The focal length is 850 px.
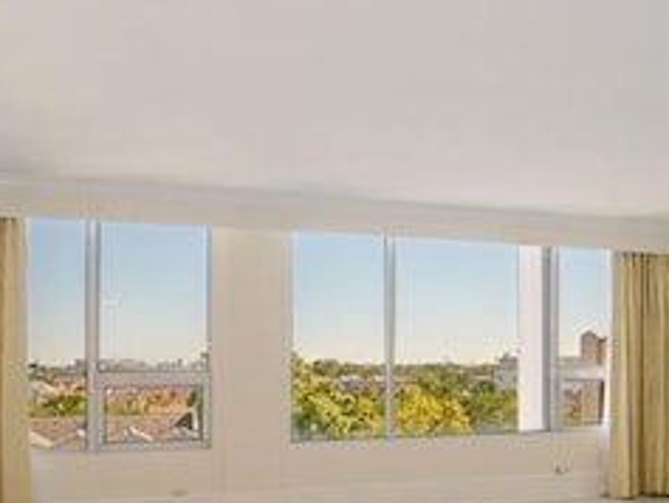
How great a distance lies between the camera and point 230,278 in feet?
22.4

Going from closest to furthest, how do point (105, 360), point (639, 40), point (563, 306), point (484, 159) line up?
point (639, 40) < point (484, 159) < point (105, 360) < point (563, 306)

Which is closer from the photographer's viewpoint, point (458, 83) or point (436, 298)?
point (458, 83)

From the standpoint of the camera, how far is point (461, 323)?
25.4 ft

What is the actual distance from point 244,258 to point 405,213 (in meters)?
1.40

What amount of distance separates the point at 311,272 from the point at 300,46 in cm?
364

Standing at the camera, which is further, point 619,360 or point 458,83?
point 619,360

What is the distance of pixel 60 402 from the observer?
6.56m

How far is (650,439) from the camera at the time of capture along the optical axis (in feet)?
25.1

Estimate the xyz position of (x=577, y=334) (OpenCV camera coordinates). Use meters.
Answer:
(2.36, 0.81, 7.97)

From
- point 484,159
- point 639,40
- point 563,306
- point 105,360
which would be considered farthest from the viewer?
point 563,306

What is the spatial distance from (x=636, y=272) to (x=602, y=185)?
188cm

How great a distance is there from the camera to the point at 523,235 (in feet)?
24.6

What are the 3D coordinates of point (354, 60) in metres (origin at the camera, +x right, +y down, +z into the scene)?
(0.10, -0.82, 3.89)

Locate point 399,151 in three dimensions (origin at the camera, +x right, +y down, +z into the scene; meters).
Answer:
(0.43, -0.61, 5.43)

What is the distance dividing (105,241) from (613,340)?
4.57m

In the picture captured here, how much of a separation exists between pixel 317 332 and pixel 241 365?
76cm

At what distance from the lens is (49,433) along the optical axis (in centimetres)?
651

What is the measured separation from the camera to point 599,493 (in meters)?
7.61

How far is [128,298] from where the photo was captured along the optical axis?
6761 mm

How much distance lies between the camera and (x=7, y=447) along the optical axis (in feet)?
19.9

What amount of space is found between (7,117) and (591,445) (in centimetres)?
564

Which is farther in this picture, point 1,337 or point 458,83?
point 1,337
